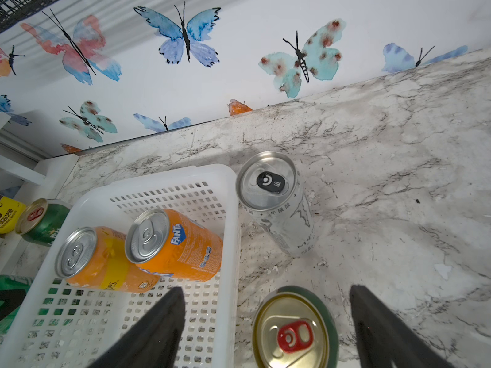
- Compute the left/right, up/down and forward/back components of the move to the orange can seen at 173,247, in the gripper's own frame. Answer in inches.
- 3.6 inches to the left / 2.4 inches down / 3.8 inches forward
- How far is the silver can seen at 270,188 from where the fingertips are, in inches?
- 3.4 inches
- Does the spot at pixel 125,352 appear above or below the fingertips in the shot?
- below
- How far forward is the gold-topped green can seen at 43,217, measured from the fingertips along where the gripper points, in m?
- 0.178 meters
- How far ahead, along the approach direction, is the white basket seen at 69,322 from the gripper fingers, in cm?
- 9.4 centimeters
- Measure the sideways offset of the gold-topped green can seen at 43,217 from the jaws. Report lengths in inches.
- 12.5 inches to the left
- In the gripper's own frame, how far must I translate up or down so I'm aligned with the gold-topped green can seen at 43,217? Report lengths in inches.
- 3.4 inches down
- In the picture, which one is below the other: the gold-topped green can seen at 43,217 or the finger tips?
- the finger tips
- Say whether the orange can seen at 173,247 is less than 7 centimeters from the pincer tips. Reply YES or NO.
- NO
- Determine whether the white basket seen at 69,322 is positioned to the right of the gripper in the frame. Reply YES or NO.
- NO
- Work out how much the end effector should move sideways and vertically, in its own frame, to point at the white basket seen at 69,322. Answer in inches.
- 9.6 inches to the left / 6.9 inches down
